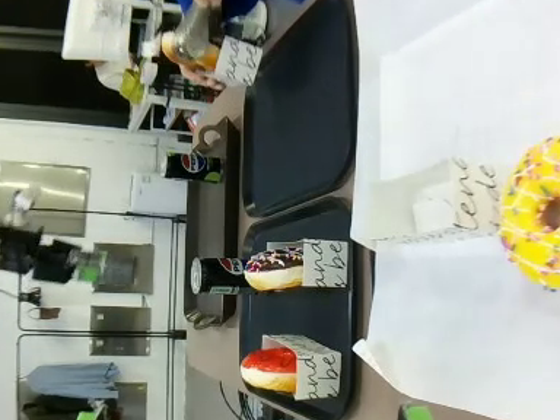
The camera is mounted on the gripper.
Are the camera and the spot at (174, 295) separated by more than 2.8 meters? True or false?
true
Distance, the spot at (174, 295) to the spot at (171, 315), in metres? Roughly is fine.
approx. 0.2 meters
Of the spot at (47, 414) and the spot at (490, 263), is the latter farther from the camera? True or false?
false
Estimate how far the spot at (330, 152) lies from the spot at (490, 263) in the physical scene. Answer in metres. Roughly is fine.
approx. 0.3 meters
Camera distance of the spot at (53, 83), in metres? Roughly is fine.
approx. 4.3 meters
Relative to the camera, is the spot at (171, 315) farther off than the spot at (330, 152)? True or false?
true
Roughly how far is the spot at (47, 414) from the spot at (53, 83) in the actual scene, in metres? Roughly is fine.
approx. 2.8 meters
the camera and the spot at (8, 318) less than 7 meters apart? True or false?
true
